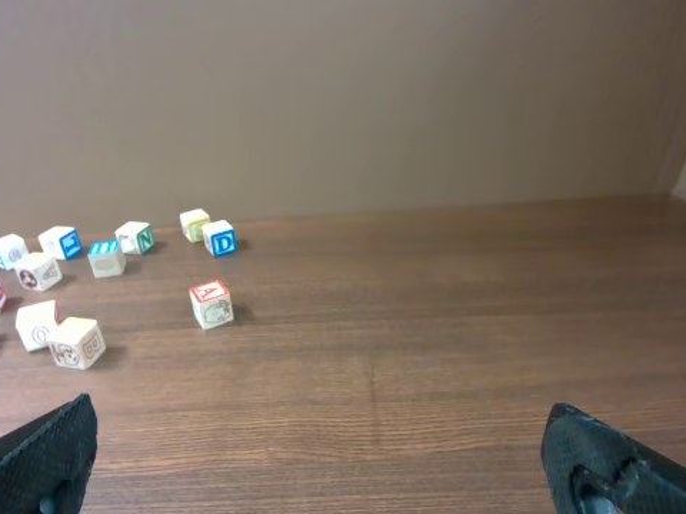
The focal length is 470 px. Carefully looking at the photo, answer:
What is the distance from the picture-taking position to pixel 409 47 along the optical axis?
0.548 m

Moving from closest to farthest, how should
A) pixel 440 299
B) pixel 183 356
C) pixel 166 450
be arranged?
1. pixel 166 450
2. pixel 183 356
3. pixel 440 299

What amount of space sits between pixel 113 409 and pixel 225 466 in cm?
10.6

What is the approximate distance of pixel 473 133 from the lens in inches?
23.95

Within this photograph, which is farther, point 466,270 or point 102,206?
point 102,206

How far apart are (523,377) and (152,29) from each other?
51.6 centimetres

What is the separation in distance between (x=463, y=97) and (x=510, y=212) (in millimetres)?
164

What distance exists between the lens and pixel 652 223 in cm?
59.2

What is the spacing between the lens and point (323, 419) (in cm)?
32.8

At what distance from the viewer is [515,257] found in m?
0.522

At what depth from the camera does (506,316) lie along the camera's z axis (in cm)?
43.0

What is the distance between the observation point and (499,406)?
1.103ft

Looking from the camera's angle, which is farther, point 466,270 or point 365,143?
point 365,143

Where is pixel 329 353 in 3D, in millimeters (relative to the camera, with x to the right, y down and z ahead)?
(-12, 81, 389)

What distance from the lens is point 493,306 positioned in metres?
0.444

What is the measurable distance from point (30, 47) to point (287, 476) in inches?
21.00

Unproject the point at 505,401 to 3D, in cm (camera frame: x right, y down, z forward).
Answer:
(11.7, 10.5, 34.0)
